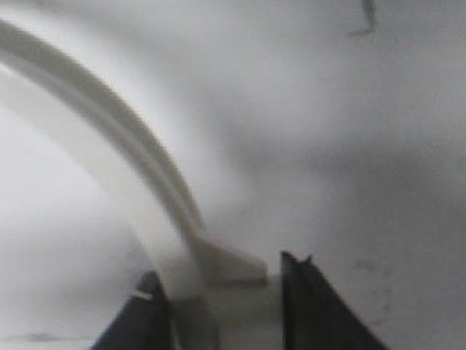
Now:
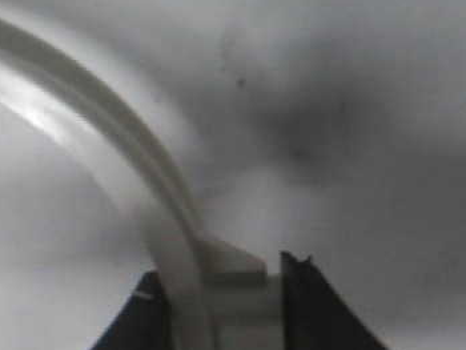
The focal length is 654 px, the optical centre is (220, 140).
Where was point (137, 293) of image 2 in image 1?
on the gripper
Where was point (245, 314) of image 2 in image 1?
moved
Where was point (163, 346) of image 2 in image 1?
on the gripper
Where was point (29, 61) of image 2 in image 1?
moved
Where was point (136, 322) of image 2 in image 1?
on the gripper
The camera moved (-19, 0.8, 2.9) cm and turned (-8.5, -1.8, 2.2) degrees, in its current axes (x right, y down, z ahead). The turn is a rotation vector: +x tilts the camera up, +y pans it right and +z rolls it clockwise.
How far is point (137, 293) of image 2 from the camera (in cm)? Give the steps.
Same point in image 1: it moves with the camera, so can't triangulate
Depth by eye ≈ 10.3 cm
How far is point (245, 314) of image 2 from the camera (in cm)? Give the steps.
Same point in image 1: it moved, so can't triangulate
Depth by eye ≈ 10.5 cm
